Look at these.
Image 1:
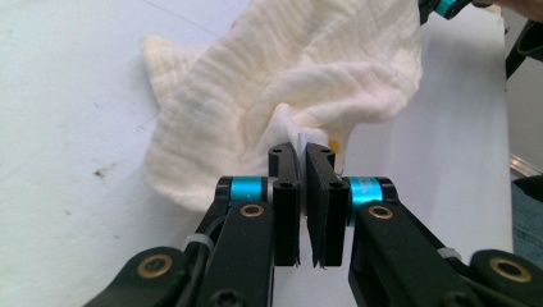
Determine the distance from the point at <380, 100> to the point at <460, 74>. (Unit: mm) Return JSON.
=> {"estimate_mm": 223}
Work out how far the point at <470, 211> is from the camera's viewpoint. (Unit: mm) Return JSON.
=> {"estimate_mm": 203}
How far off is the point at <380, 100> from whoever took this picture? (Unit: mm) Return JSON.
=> {"estimate_mm": 148}
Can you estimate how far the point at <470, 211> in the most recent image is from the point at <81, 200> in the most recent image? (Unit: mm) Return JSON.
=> {"estimate_mm": 261}
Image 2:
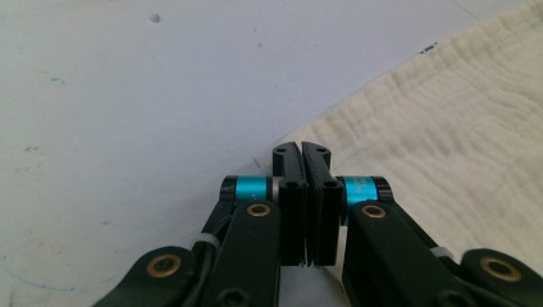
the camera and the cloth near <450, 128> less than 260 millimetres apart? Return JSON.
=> {"estimate": true}
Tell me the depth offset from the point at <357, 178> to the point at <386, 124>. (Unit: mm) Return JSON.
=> {"estimate_mm": 36}
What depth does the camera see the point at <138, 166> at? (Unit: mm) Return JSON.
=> {"estimate_mm": 111}
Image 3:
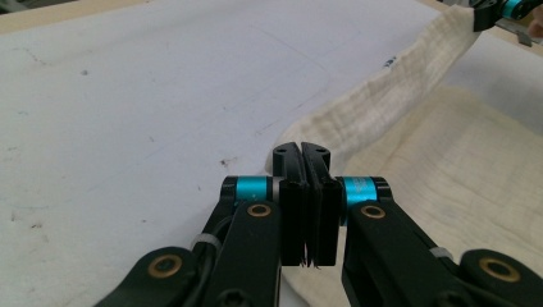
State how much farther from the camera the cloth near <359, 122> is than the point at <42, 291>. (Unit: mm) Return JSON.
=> {"estimate_mm": 55}
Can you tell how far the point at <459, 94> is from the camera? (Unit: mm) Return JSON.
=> {"estimate_mm": 318}
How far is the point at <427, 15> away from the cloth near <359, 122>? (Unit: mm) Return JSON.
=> {"estimate_mm": 390}
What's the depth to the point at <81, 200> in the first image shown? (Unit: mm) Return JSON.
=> {"estimate_mm": 161}
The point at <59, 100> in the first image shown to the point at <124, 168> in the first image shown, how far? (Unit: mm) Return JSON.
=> {"estimate_mm": 78}
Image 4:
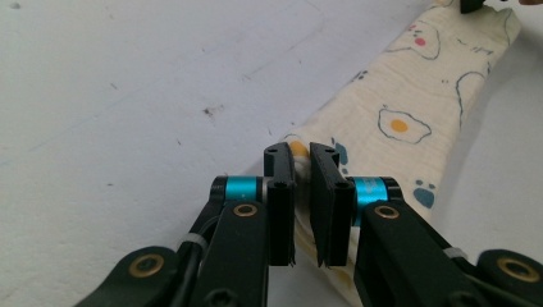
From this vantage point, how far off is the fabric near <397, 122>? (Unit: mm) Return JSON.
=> {"estimate_mm": 168}
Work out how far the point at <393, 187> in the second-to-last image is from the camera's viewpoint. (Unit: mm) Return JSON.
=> {"estimate_mm": 216}
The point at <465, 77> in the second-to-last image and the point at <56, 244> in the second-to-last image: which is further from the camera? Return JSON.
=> {"estimate": "point at <465, 77> in the second-to-last image"}
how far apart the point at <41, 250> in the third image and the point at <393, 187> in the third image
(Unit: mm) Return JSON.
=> {"estimate_mm": 231}
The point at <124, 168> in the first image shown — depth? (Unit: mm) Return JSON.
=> {"estimate_mm": 176}
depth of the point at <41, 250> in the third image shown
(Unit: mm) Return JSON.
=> {"estimate_mm": 150}
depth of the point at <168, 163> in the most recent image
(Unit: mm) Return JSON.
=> {"estimate_mm": 144}
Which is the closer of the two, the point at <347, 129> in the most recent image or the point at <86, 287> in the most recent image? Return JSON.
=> {"estimate": "point at <86, 287> in the most recent image"}
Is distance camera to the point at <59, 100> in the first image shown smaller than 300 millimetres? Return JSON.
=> {"estimate": true}
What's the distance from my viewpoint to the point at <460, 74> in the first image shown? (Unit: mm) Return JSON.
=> {"estimate_mm": 303}
